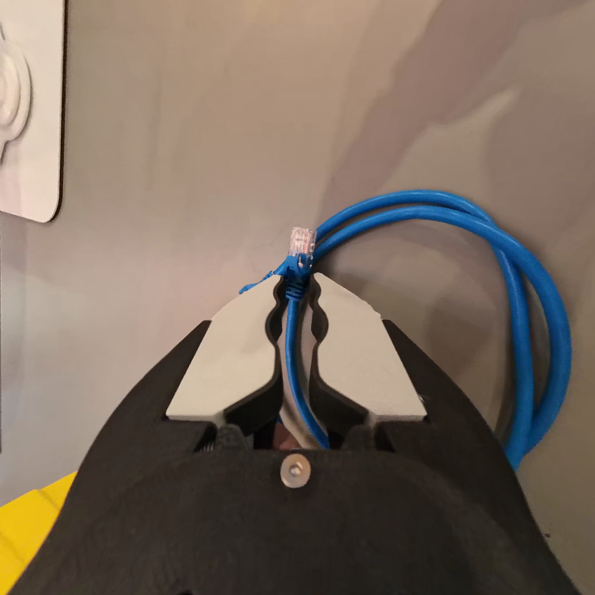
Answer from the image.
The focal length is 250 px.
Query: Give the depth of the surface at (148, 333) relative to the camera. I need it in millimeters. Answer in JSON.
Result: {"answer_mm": 206}
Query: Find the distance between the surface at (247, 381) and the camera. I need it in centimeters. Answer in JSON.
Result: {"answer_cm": 7.1}
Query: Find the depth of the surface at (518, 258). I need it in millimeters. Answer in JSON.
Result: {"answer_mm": 99}
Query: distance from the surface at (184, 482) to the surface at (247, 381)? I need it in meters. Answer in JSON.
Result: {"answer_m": 0.027}
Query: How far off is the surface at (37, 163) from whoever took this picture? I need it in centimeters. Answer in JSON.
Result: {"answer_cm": 23.9}
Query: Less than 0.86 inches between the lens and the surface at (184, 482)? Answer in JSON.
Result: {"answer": false}
